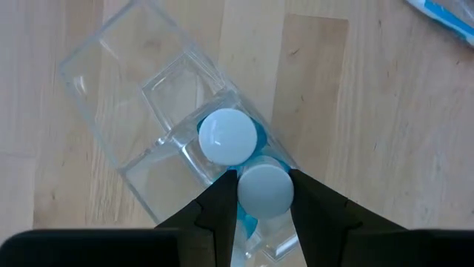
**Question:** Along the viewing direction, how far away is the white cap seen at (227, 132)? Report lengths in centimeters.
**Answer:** 9.7 centimeters

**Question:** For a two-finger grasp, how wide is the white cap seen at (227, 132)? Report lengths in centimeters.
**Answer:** 2.3 centimeters

